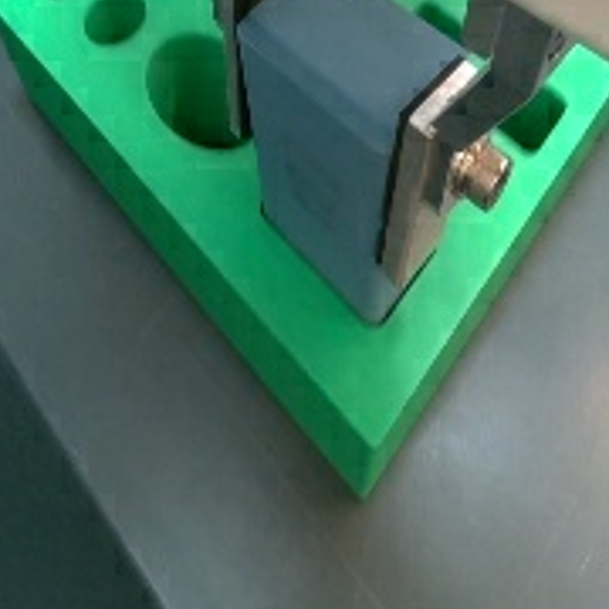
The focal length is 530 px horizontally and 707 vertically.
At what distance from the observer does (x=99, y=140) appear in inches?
7.80

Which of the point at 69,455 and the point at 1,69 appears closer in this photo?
the point at 69,455

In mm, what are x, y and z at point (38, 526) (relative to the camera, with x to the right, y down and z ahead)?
(-80, 50, 159)

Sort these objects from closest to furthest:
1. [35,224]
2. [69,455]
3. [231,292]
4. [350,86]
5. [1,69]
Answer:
1. [350,86]
2. [231,292]
3. [69,455]
4. [35,224]
5. [1,69]

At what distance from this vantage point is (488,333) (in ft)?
0.701

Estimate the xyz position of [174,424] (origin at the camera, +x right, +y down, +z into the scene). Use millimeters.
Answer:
(-50, 34, 203)

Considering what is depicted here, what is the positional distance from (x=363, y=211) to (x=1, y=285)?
17.9 cm

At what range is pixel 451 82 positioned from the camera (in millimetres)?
108

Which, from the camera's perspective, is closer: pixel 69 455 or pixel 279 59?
pixel 279 59

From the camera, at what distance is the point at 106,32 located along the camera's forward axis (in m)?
0.226

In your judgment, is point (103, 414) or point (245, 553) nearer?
point (245, 553)

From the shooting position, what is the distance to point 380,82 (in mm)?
113

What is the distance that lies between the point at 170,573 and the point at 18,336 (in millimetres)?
101

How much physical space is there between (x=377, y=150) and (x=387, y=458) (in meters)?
0.097

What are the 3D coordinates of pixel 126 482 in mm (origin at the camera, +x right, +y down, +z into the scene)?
(-66, 49, 196)

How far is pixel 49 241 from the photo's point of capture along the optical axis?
23.6 cm

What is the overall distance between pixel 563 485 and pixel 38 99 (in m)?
0.258

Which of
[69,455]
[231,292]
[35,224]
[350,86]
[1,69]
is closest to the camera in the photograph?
[350,86]

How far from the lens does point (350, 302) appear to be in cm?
16.1

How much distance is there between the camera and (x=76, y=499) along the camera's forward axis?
0.610ft

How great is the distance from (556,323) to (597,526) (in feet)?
0.195

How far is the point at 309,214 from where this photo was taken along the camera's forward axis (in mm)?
148

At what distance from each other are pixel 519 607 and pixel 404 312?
0.085m
